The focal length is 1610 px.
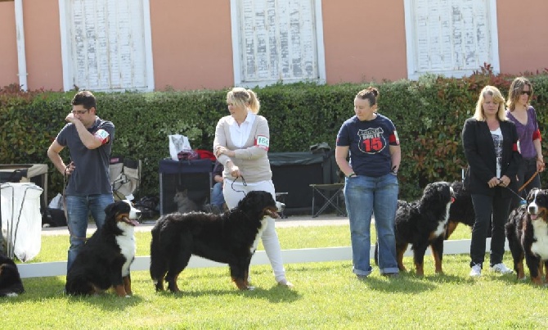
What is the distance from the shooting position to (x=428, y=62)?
91.7ft

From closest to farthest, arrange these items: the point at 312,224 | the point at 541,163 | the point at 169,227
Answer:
the point at 169,227 → the point at 541,163 → the point at 312,224

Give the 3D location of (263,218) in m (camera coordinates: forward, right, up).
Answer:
(13.13, -0.08, -0.43)

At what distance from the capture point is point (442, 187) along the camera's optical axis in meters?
13.9

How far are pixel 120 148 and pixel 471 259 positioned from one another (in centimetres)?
1237

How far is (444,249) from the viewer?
16274 millimetres

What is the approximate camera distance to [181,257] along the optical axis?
13171mm

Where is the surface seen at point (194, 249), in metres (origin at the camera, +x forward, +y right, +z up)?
(13.26, -0.66, -0.69)

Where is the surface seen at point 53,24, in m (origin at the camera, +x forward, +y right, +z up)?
(28.30, -3.88, 2.47)

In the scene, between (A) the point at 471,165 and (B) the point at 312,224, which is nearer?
(A) the point at 471,165

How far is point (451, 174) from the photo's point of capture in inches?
1011

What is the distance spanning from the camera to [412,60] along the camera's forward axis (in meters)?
27.8

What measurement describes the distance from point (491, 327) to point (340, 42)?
18347 millimetres

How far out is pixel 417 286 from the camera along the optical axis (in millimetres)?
12901

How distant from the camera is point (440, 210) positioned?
14.0m

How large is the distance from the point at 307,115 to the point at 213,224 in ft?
41.2

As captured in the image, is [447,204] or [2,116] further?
[2,116]

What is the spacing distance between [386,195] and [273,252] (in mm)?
1118

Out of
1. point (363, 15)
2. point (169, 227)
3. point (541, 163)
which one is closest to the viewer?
point (169, 227)

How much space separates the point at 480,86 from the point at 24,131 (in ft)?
23.9

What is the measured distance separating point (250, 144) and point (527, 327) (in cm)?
412

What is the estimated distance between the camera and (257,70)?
28.2 m

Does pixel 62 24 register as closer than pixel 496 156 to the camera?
No
